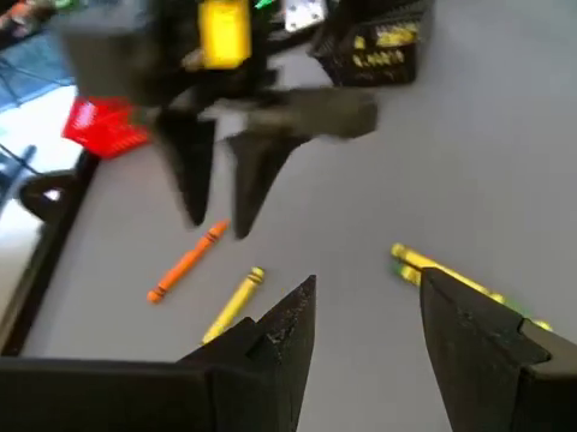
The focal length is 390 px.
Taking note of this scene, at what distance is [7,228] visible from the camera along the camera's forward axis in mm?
2297

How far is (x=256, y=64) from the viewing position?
7.97 inches

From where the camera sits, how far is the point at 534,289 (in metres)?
0.218

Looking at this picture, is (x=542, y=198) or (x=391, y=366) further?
(x=542, y=198)

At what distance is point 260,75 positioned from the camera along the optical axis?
8.11 inches

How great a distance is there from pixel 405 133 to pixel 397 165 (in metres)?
0.038

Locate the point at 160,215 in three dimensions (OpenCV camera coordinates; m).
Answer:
(-0.127, 0.000, 0.404)

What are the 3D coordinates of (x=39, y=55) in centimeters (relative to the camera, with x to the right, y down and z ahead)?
(-187.9, -121.5, 311.2)

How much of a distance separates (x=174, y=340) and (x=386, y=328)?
0.160 m

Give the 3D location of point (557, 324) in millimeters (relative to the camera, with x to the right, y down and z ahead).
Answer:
(150, 61, 202)

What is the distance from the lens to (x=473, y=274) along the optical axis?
239 millimetres

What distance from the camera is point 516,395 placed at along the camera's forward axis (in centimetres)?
5.4

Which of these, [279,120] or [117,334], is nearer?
[279,120]

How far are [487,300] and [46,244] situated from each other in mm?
452

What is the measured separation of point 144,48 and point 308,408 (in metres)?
0.205

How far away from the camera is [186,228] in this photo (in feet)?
1.230

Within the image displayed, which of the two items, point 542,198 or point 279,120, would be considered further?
point 542,198

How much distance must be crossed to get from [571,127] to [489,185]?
0.264ft

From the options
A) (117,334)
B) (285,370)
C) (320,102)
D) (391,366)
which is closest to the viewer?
(285,370)

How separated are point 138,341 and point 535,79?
0.397 meters

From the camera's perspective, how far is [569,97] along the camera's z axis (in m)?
0.294

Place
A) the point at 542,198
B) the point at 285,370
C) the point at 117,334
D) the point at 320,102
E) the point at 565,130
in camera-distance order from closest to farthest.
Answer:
the point at 285,370 → the point at 320,102 → the point at 542,198 → the point at 565,130 → the point at 117,334

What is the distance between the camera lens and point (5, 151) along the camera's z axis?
110.54 inches
